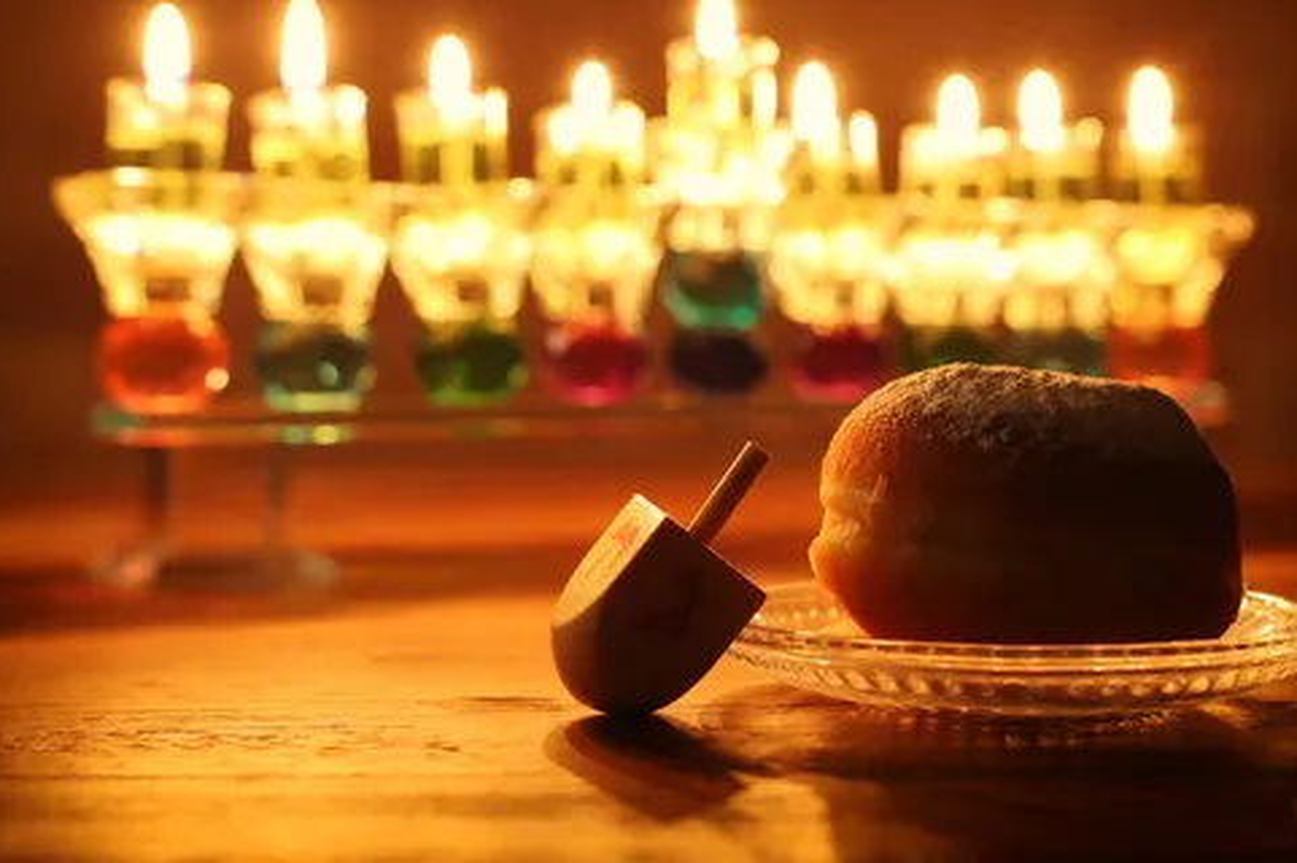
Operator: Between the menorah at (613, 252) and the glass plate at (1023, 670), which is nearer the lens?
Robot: glass plate
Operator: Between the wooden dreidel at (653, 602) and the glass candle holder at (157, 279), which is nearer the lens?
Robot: wooden dreidel
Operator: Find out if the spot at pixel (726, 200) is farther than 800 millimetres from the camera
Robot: yes
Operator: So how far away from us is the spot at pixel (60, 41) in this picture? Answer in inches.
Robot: 63.0
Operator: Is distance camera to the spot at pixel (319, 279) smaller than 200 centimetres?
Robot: yes
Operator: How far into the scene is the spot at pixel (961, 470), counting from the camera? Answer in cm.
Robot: 79.1
